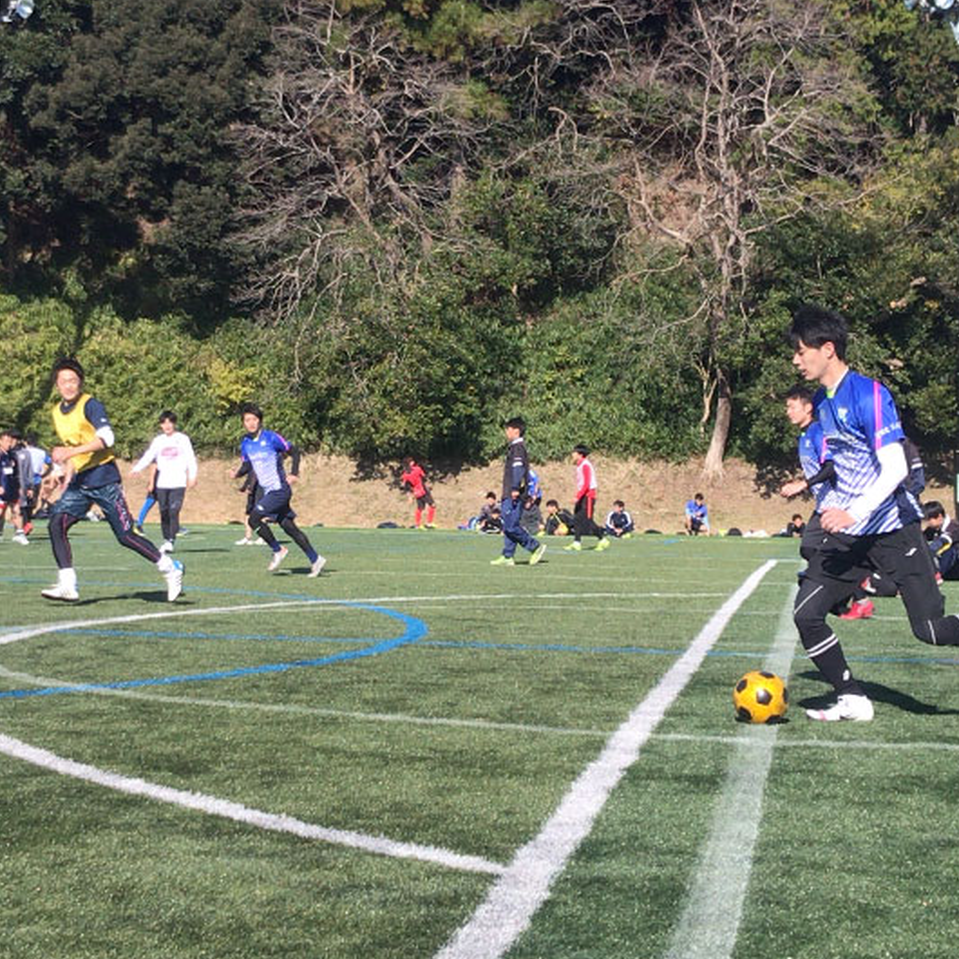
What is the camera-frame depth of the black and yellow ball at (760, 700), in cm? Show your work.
Edge pixels: (732, 697), (788, 697)
True span across the line of sight ≈ 25.7 cm
Span in the image = 788 - 732 = 56 px
Focal length ≈ 1490 px
Distance = focal length × true span / span in the image = 1490 × 25.7 / 56 = 683.8 cm
